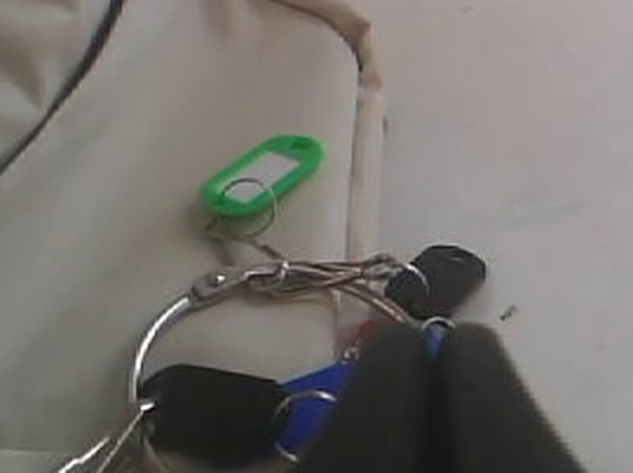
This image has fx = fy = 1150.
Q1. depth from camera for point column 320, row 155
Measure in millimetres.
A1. 382

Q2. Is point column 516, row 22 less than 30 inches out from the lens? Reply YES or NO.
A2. YES

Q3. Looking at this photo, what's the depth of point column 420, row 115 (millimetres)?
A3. 445

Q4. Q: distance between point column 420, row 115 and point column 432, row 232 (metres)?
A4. 0.069

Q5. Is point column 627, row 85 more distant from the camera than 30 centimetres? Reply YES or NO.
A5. YES

